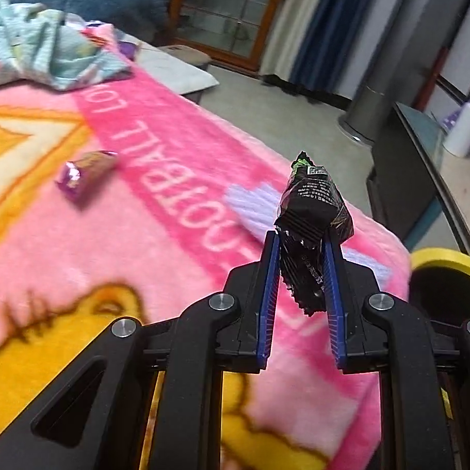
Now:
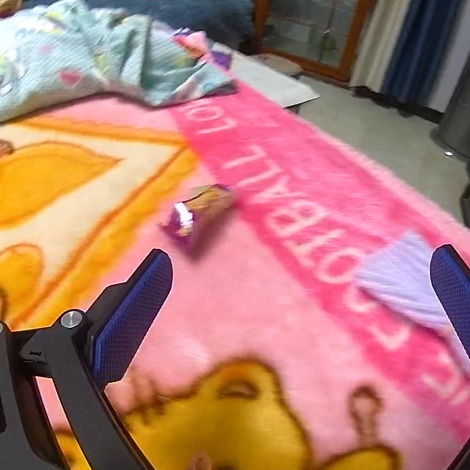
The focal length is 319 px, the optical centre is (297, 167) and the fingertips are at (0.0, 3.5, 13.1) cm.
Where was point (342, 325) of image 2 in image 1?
[197, 260]
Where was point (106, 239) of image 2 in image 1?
[15, 196]
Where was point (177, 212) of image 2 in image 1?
[67, 170]
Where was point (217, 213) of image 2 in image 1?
[101, 172]
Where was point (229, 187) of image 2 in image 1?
[113, 153]
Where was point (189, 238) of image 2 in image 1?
[76, 190]
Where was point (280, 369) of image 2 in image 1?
[143, 292]
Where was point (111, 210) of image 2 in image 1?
[20, 174]
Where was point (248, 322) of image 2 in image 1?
[120, 256]
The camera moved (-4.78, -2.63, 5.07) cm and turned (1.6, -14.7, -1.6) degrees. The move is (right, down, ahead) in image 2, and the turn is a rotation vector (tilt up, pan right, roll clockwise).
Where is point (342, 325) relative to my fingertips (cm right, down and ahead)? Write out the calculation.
Same point in image 1: (197, 260)
Lens distortion: too large to triangulate
Depth ≈ 18.8 cm
Right of the camera ≈ 2.9 cm
Down from the camera ≈ 10.3 cm
Offset = (right, down, depth) - fingertips = (2.9, 10.3, 18.8) - (0.0, 3.5, 13.1) = (2.9, 6.8, 5.7) cm
Between the fingers? no
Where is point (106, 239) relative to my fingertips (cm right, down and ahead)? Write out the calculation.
Same point in image 1: (15, 196)
Lens distortion: too large to triangulate
Depth ≈ 19.4 cm
Right of the camera ≈ -13.7 cm
Down from the camera ≈ 5.2 cm
Offset = (right, down, depth) - fingertips = (-13.7, 5.2, 19.4) - (0.0, 3.5, 13.1) = (-13.7, 1.7, 6.3) cm
Between the fingers? no
